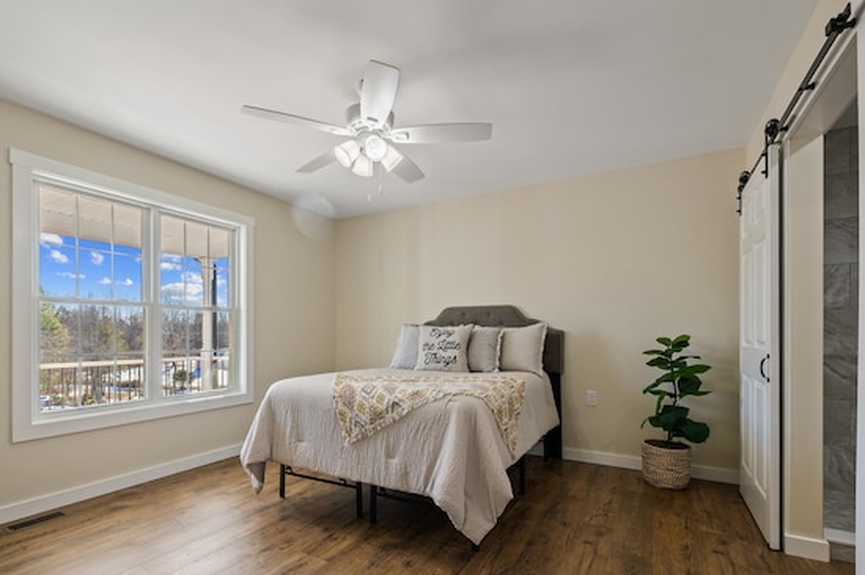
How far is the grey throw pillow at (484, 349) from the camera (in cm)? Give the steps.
Opposite edges: (484, 326), (484, 372)
True span ≈ 37.3 cm
Span in pixels = 372 − 326 = 46 px
Focal length ≈ 430 px
Distance = focal length × true span ÷ span in pixels = 430 × 37.3 ÷ 46 = 348.7 cm
